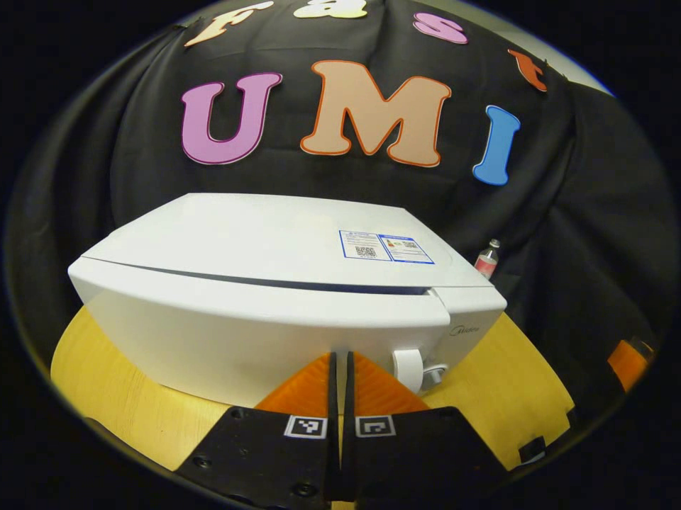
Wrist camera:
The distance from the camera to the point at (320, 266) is 16 centimeters.
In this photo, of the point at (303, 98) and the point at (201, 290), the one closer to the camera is the point at (201, 290).
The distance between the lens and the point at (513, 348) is 36 centimeters.
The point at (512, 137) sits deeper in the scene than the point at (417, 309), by 28 centimeters.
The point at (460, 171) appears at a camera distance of 49 centimeters.
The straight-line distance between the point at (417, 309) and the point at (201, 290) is 13 centimeters.
